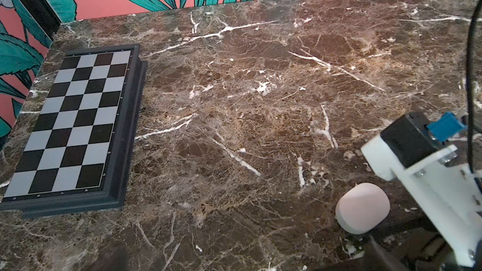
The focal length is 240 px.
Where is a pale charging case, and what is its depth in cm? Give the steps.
Pixel: (362, 207)
Opposite edges: (340, 226), (383, 191)
Apparent span = sqrt((383 - 340)**2 + (226 - 191)**2) = 55 px
Actual span ~ 6.2 cm
Depth = focal length * actual span / apparent span = 240 * 6.2 / 55 = 27.1 cm
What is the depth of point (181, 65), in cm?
43.2
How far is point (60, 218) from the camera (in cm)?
29.6
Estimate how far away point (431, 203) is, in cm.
16.2
